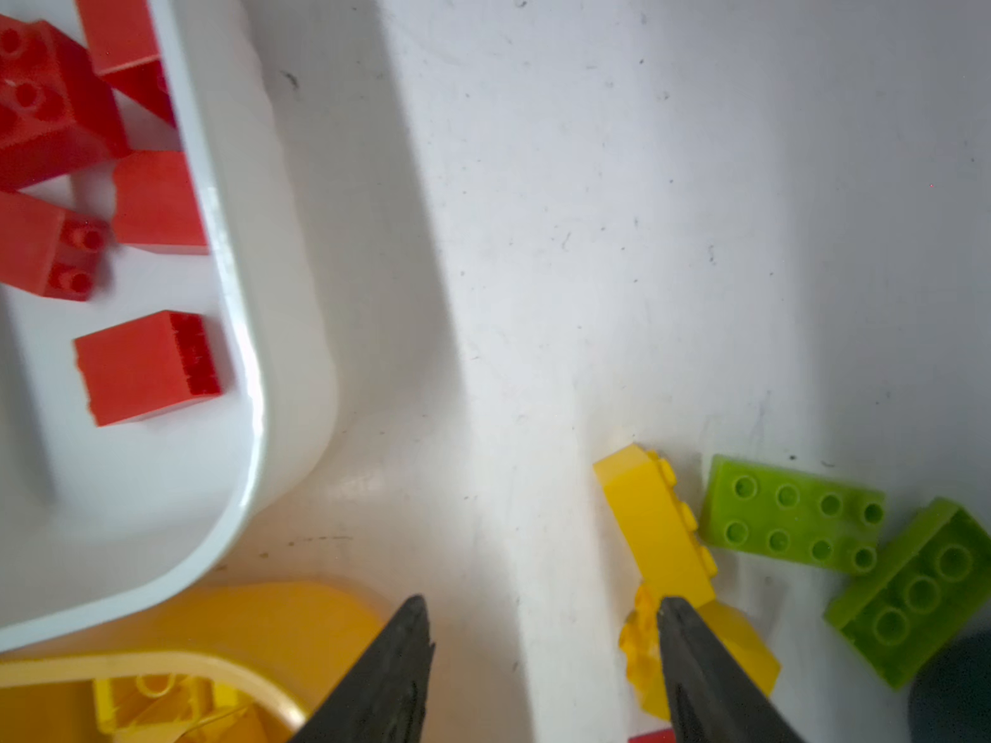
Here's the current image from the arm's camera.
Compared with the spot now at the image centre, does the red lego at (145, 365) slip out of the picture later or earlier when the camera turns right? earlier
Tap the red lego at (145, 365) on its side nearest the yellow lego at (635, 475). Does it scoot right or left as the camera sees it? left
